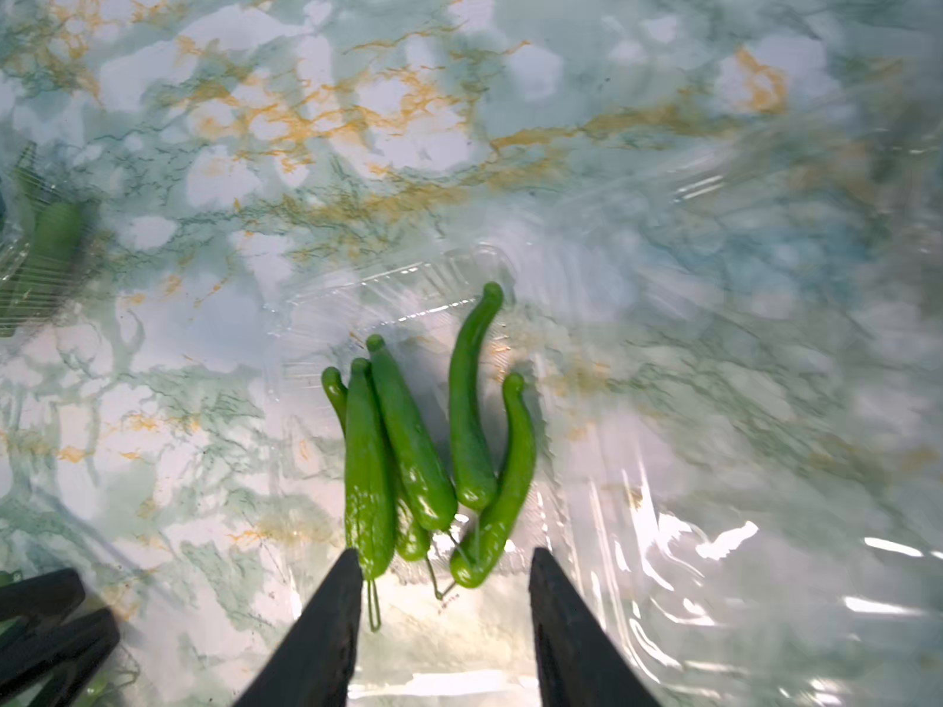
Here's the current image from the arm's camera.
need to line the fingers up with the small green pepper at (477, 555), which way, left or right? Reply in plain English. The small green pepper at (477, 555) lies to the gripper's right.
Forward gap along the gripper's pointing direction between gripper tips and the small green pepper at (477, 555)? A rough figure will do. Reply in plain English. Along where the gripper points, the separation between its tips and the small green pepper at (477, 555) is 3 in.
